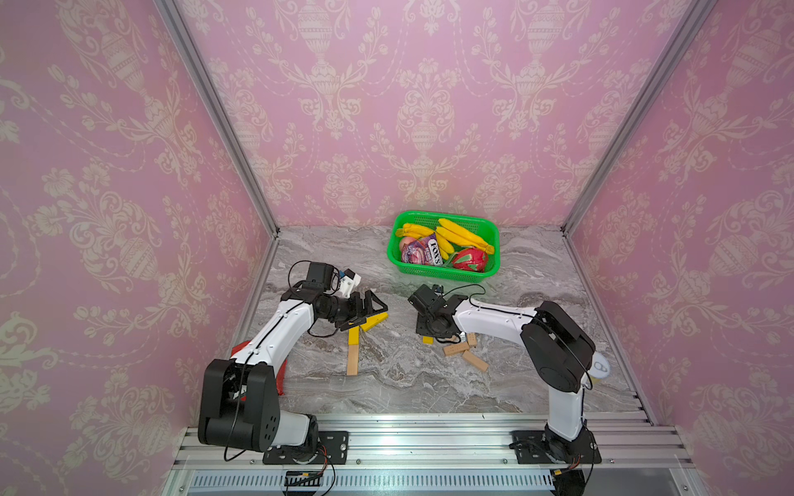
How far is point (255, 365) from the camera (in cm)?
44.9
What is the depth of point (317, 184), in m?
1.109
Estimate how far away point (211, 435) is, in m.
0.431
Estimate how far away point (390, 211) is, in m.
1.195
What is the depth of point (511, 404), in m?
0.822
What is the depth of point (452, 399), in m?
0.830
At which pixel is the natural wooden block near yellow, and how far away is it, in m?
(352, 350), 0.906 m
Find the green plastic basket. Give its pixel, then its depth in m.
(489, 230), 1.125 m
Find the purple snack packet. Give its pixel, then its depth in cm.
(423, 250), 106.2 cm
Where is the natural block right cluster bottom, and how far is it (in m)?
(469, 357), 0.894 m
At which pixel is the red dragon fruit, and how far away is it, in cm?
(472, 258), 101.6 cm
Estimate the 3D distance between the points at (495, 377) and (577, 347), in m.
0.394
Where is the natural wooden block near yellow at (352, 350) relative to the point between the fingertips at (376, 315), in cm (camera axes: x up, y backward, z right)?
-11.6, -6.8, -7.7
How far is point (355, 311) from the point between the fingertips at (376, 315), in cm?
10.8
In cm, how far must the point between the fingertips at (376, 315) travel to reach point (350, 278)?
12.3
